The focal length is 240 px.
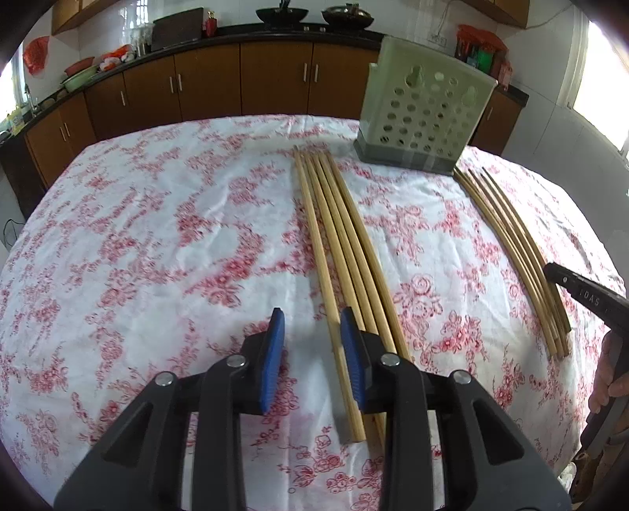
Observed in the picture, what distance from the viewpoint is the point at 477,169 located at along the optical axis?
0.299m

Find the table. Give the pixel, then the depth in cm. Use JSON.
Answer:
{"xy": [138, 236], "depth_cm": 16.1}

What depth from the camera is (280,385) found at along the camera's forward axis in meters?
0.112

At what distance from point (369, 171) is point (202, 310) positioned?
0.688 feet

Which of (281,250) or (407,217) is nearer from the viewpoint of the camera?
(281,250)

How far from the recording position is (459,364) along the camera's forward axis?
12.3 cm

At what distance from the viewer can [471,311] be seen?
0.485 ft

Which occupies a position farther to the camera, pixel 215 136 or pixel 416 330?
pixel 215 136

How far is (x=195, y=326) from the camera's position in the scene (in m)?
0.126

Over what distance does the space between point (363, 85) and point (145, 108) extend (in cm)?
131.3

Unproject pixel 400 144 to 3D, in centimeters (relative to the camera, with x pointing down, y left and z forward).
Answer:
(-12.4, -9.7, 23.5)

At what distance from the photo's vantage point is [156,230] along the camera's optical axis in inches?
6.54

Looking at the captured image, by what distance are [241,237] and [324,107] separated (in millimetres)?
1341

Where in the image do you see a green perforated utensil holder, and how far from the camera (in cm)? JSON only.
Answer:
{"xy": [425, 114], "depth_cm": 19.8}

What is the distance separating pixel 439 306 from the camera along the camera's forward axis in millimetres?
149

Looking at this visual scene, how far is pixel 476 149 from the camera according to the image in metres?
0.359

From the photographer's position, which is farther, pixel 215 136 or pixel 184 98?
pixel 184 98

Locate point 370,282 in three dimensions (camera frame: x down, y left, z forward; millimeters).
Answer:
(16, -37, 150)

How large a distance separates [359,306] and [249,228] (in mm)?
97
